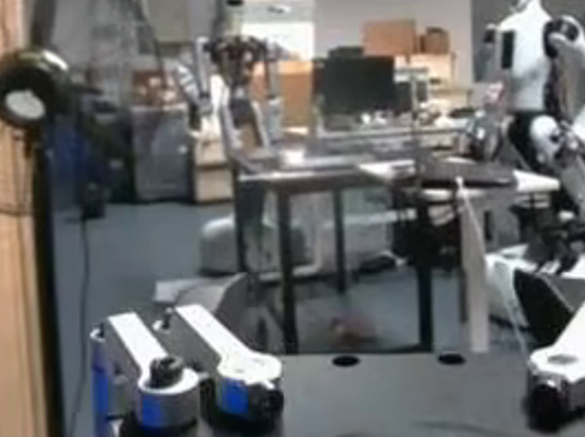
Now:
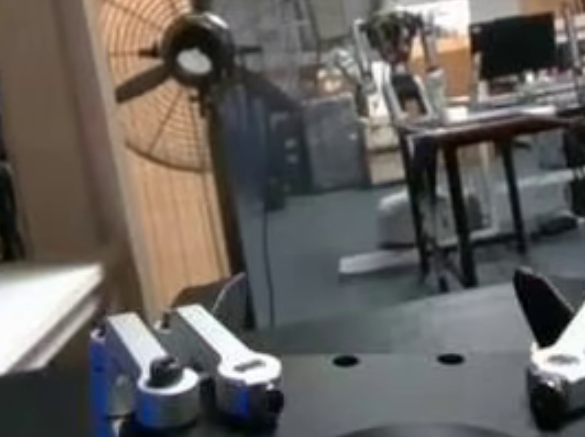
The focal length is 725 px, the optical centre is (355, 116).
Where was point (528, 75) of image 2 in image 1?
[365, 116]
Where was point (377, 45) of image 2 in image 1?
[218, 62]
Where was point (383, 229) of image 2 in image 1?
[205, 254]
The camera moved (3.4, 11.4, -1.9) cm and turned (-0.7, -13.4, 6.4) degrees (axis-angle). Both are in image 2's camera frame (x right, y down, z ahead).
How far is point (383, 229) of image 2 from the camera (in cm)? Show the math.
In image 1: (205, 254)
Lens distortion: small
Corrected for the turn = (205, 254) rotated by (0.7, 13.4, -6.4) degrees = (392, 249)
Parallax in y = 249 - 229 = 20 px
Pixels from centre = 249 - 116 = 133 px
Depth = (focal length * move down - pixels from centre * move ahead) / parallax = (725 * 11.4 - 133 * (-1.9)) / 20 = (8265 - (-252.7)) / 20 = 8517.7 / 20 = 425.9 cm
